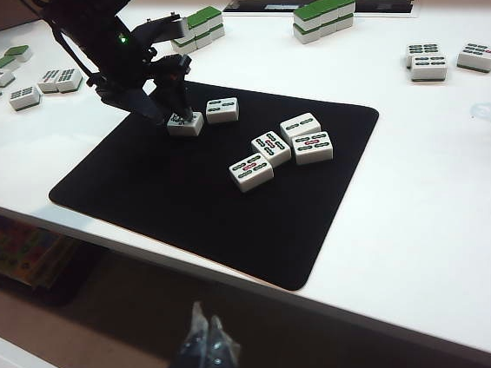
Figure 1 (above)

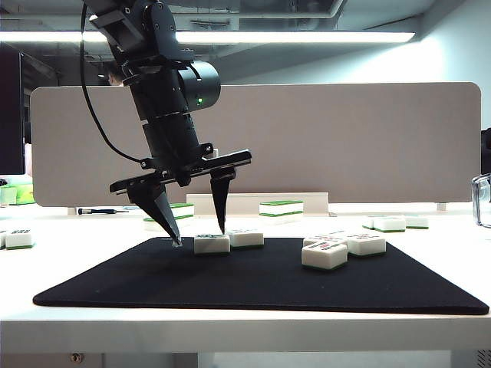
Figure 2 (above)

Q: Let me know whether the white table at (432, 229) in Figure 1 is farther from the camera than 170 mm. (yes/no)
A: Yes
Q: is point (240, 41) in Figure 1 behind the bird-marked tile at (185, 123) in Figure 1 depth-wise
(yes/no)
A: Yes
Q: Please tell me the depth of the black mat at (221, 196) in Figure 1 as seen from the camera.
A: 473 mm
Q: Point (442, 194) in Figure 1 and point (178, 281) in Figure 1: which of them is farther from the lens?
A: Point (178, 281) in Figure 1
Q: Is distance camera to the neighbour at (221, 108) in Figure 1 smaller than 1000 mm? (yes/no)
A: Yes
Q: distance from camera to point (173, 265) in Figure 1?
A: 440 mm
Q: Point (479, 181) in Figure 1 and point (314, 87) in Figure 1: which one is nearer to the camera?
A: Point (479, 181) in Figure 1
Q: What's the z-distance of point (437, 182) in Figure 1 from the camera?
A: 434 mm
